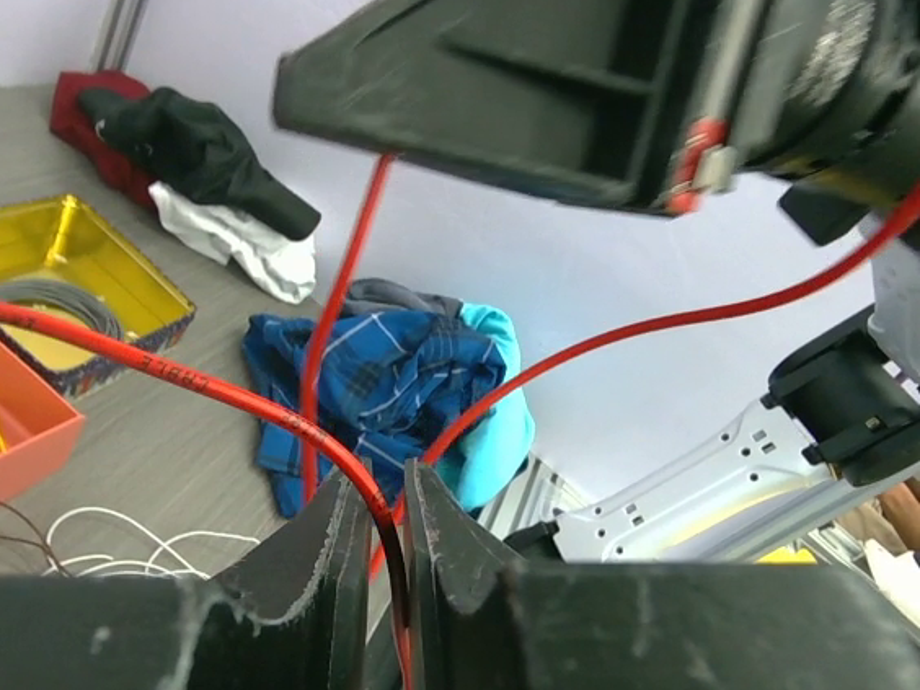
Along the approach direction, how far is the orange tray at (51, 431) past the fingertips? 17.3 cm
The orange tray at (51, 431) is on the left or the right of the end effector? left
